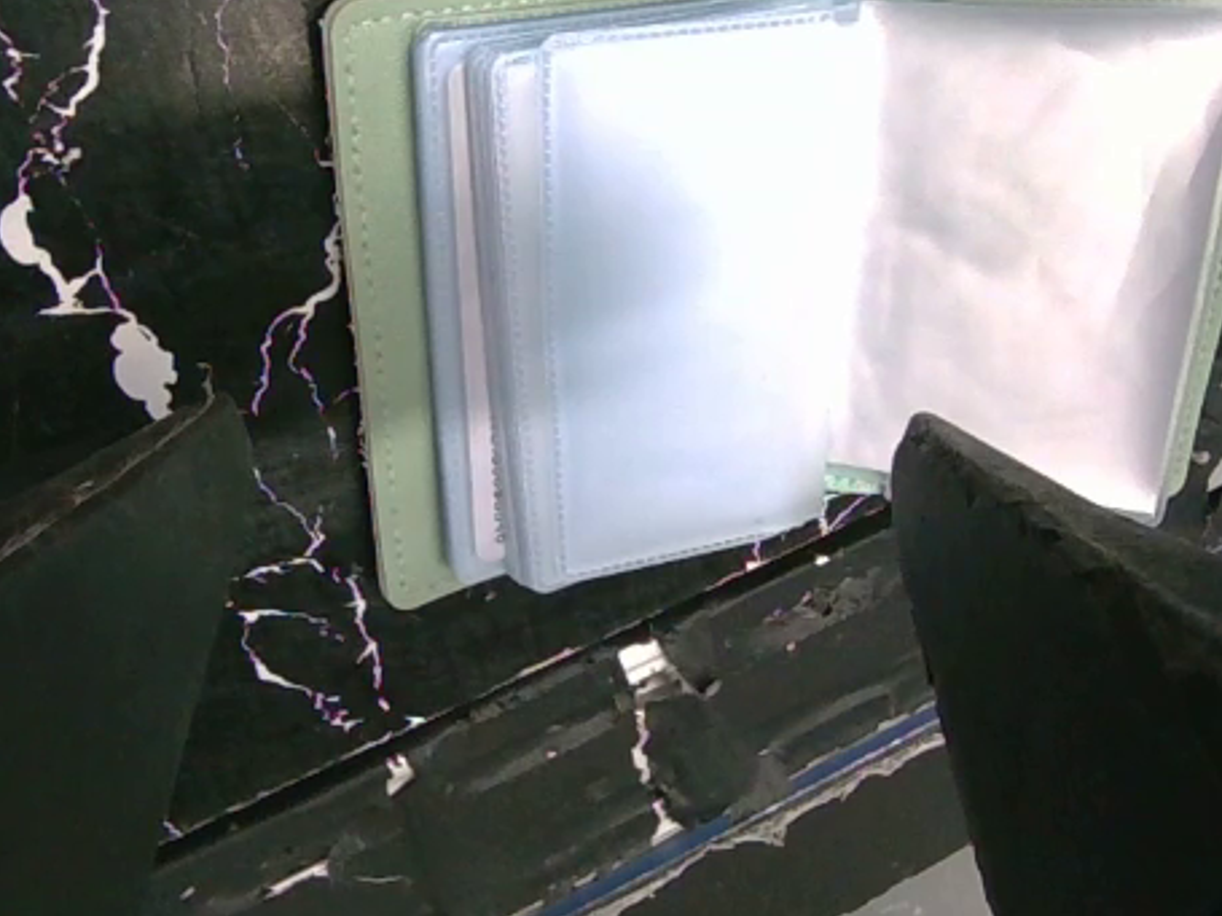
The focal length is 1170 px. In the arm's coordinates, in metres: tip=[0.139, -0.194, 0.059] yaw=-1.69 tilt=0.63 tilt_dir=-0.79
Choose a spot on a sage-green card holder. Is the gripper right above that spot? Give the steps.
Sage-green card holder: pixel (1021, 49)
Going straight down, the gripper lands at: (472, 325)
Gap right in the picture ≈ 0.087 m
Gap up in the picture ≈ 0.039 m
Picture right, in the arm's axes = (cos(yaw), sin(yaw)) = (cos(-1.69), sin(-1.69)) = (-0.119, -0.993)
Picture up, in the arm's axes = (-sin(yaw), cos(yaw)) = (0.993, -0.119)
Move = gap right × picture right + gap up × picture up = 0.087 × (-0.119, -0.993) + 0.039 × (0.993, -0.119) = (0.028, -0.091) m
New position = tip + move = (0.139, -0.194) + (0.028, -0.091) = (0.167, -0.285) m
Length of the move = √(0.028² + (-0.091)²) = 0.095 m
Lined up (within 0.02 m)? 0.095 ≥ 0.02, so no
